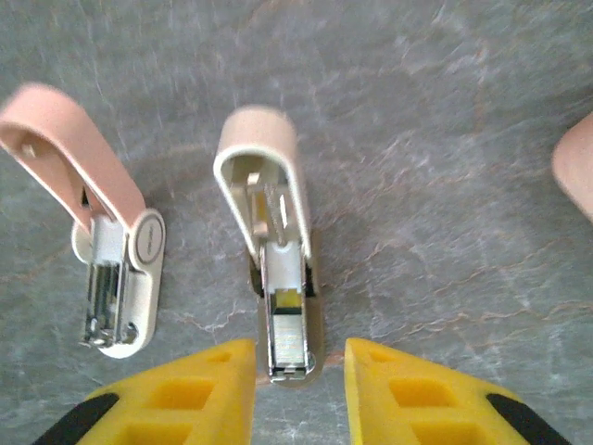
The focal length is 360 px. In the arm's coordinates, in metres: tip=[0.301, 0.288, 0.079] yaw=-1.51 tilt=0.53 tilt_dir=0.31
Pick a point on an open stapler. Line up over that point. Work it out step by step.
Open stapler: pixel (278, 269)
Where the gripper would land: (319, 315)
Gap right in the image ≈ -0.015 m
Gap up in the image ≈ 0.019 m
Image right, in the arm's axes = (cos(yaw), sin(yaw)) = (cos(-1.51), sin(-1.51)) = (0.061, -0.998)
Image up, in the arm's axes = (-sin(yaw), cos(yaw)) = (0.998, 0.061)
Move = gap right × image right + gap up × image up = -0.015 × (0.061, -0.998) + 0.019 × (0.998, 0.061) = (0.018, 0.016) m
New position = tip + move = (0.301, 0.288) + (0.018, 0.016) = (0.319, 0.304) m
Length of the move = √(0.018² + 0.016²) = 0.024 m
Lined up to begin with (within 0.02 m)? 0.024 ≥ 0.02, so no
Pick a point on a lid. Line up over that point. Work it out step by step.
Lid: pixel (255, 139)
Where the gripper would land: (319, 315)
Gap right in the image ≈ -0.011 m
Gap up in the image ≈ 0.056 m
Image right, in the arm's axes = (cos(yaw), sin(yaw)) = (cos(-1.51), sin(-1.51)) = (0.061, -0.998)
Image up, in the arm's axes = (-sin(yaw), cos(yaw)) = (0.998, 0.061)
Move = gap right × image right + gap up × image up = -0.011 × (0.061, -0.998) + 0.056 × (0.998, 0.061) = (0.055, 0.014) m
New position = tip + move = (0.301, 0.288) + (0.055, 0.014) = (0.356, 0.302) m
Length of the move = √(0.055² + 0.014²) = 0.057 m
Lined up to begin with (within 0.02 m)? 0.057 ≥ 0.02, so no
